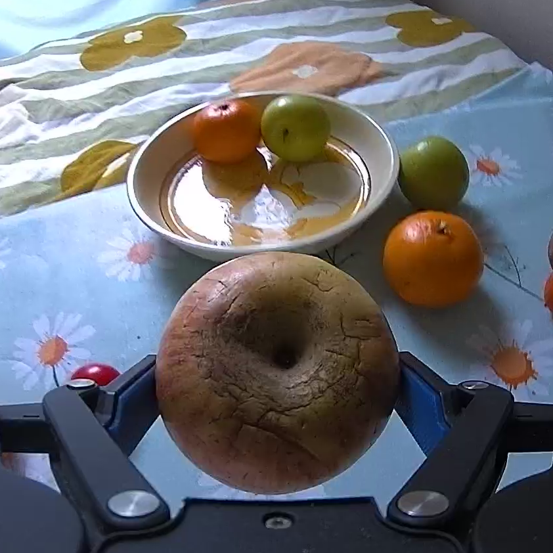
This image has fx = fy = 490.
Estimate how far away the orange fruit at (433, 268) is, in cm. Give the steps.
Actual size: about 5.6 cm
Edge pixels: (433, 211), (433, 306)
Size in pixels = 306 - 211 = 95 px
Depth = focal length * actual size / size in pixels = 490 * 5.6 / 95 = 28.9 cm
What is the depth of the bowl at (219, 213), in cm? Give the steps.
Actual size: about 19.4 cm
Edge pixels: (127, 191), (398, 165)
Size in pixels = sqrt((398 - 127)^2 + (191 - 165)^2) = 272 px
Depth = focal length * actual size / size in pixels = 490 * 19.4 / 272 = 34.9 cm
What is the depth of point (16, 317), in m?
0.310
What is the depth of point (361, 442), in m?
0.115
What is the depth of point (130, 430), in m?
0.107
